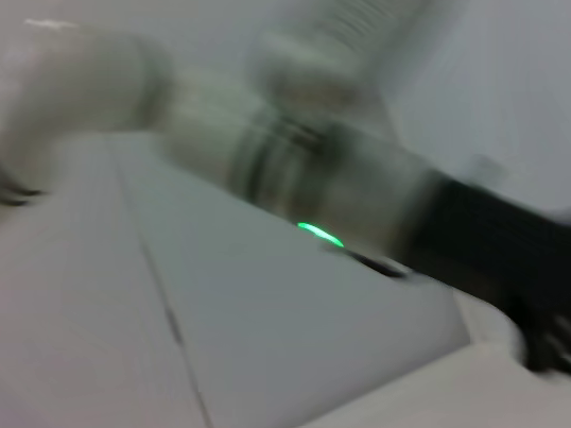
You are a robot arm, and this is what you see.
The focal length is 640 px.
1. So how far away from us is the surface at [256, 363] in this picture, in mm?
Roughly 853 mm.
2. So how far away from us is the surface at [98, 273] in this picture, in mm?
Roughly 802 mm.
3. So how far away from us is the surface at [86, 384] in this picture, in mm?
Roughly 788 mm.
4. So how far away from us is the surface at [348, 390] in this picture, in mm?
Roughly 887 mm.
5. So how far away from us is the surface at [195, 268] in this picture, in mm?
Roughly 839 mm.
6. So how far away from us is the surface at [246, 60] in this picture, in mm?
Roughly 888 mm.
